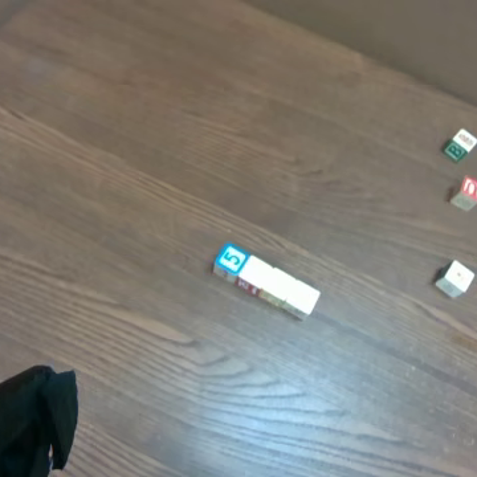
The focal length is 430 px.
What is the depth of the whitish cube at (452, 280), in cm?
53.4
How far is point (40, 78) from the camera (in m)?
0.585
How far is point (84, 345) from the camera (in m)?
0.452
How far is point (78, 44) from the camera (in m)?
0.622
